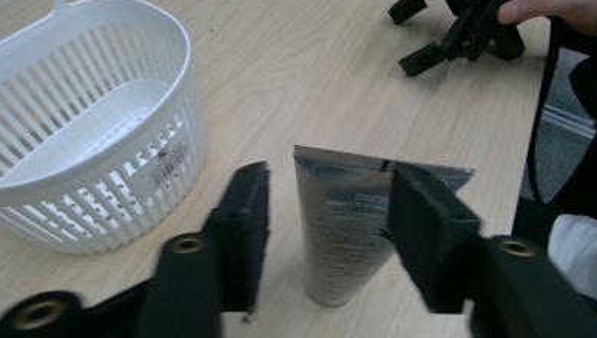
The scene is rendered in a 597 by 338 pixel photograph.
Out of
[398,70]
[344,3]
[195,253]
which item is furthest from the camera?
[344,3]

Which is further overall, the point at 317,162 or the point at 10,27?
the point at 10,27

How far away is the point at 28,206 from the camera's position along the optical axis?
16.3cm

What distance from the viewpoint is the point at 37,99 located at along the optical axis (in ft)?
0.75

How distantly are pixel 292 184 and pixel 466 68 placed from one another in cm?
24.9

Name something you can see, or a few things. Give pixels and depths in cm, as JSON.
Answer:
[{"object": "tube", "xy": [344, 236], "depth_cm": 13.7}]

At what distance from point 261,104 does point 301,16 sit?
0.16 meters

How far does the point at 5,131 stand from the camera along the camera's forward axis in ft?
0.71

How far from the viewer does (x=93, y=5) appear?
0.23m

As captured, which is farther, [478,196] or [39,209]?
[478,196]

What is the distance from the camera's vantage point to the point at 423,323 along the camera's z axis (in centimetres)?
22.0

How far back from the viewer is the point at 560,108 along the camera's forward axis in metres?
1.26

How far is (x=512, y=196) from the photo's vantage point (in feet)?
0.91

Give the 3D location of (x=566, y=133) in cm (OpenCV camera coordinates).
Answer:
(97.7, -12.9, 120.0)

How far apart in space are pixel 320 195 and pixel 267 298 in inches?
5.10

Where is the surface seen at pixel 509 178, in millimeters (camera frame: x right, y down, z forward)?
(185, 8, 289)

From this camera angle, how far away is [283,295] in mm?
225
